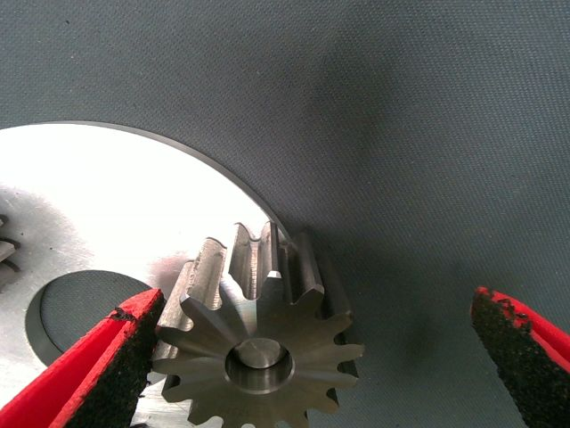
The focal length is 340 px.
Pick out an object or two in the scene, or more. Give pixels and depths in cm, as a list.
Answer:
- small gear (259, 358): 8.6 cm

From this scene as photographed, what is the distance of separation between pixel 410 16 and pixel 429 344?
11.5 cm

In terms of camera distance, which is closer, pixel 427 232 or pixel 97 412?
pixel 97 412

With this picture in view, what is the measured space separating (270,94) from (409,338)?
10.2 centimetres

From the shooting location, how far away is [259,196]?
4.08 inches

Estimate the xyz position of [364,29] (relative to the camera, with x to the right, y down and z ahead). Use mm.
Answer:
(20, -48, 91)

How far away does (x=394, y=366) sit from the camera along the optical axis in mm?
135

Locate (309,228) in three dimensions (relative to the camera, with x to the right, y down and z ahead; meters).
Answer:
(0.006, 0.006, 0.110)

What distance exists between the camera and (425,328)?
0.129 metres

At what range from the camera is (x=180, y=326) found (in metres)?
0.075

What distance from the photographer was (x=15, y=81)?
0.285ft

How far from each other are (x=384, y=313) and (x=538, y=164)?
72mm

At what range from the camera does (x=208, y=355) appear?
0.077m

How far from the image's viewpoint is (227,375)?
0.262 ft

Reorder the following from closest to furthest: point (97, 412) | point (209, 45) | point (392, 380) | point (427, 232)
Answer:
1. point (97, 412)
2. point (209, 45)
3. point (427, 232)
4. point (392, 380)

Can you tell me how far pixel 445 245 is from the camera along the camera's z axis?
0.386 feet

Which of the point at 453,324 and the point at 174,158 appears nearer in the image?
the point at 174,158
